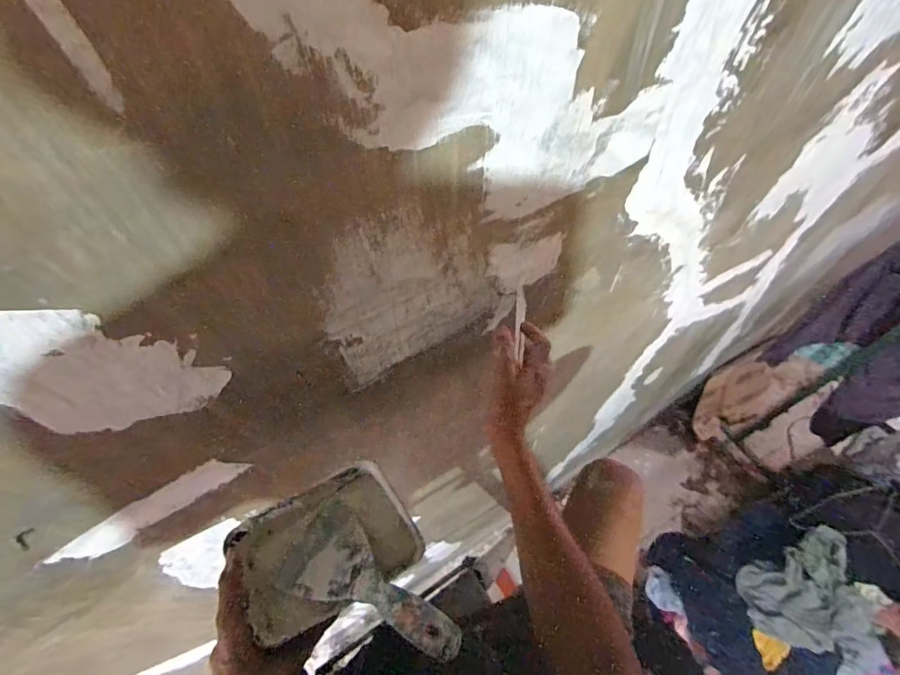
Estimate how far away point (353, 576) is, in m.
0.428
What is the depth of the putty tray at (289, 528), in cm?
47.9
